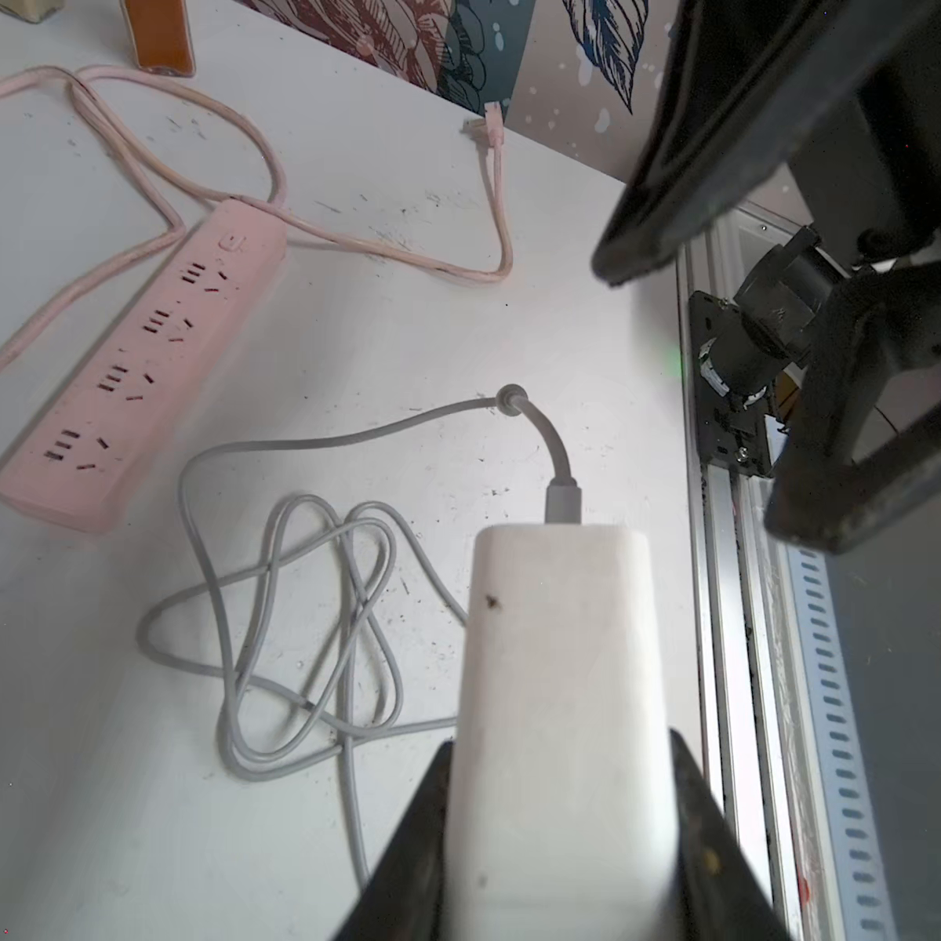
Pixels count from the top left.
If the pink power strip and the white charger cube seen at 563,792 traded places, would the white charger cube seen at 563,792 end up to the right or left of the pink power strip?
Left.
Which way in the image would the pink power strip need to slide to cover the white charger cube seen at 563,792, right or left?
Right.
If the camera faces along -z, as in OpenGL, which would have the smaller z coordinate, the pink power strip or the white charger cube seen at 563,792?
The pink power strip.
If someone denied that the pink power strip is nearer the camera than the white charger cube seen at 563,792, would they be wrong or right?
Right.
